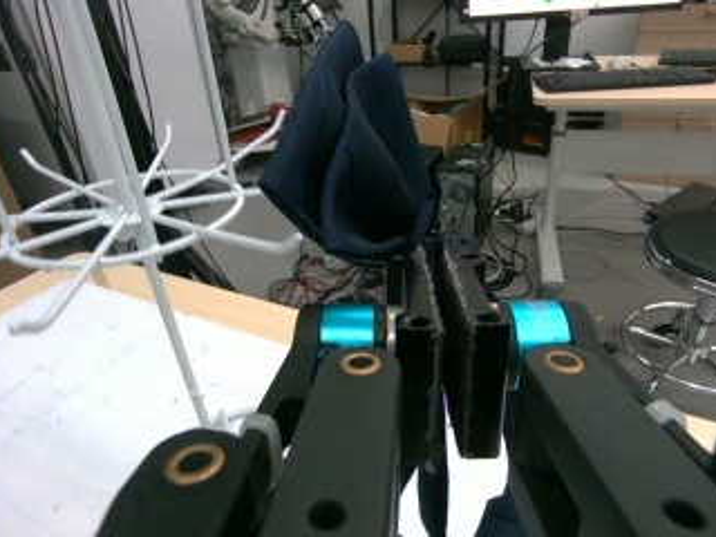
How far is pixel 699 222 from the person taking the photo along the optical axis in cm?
102.2

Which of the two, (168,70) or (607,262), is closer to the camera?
(607,262)

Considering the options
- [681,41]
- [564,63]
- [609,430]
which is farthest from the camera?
[681,41]

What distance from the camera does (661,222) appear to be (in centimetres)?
104.1

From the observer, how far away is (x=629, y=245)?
1812 millimetres

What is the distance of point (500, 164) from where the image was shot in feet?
8.412

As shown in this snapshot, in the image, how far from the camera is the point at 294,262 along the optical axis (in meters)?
1.899

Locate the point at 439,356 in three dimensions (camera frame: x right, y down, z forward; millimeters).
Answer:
(14, 15, 79)

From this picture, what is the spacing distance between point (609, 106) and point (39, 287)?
121.1 centimetres

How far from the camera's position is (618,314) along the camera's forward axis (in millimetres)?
1459

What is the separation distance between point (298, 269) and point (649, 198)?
64.03 inches

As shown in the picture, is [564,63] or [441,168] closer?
[564,63]

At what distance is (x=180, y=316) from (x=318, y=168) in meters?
0.431

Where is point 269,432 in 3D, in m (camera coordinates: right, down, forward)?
(-0.012, 0.022, 0.065)

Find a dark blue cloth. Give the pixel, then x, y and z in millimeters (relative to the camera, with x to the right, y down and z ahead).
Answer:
(354, 157), at (-1, -26, 114)

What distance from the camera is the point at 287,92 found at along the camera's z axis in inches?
123.33

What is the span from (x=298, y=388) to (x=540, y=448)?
37 millimetres

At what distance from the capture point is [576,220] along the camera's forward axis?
2.010 meters
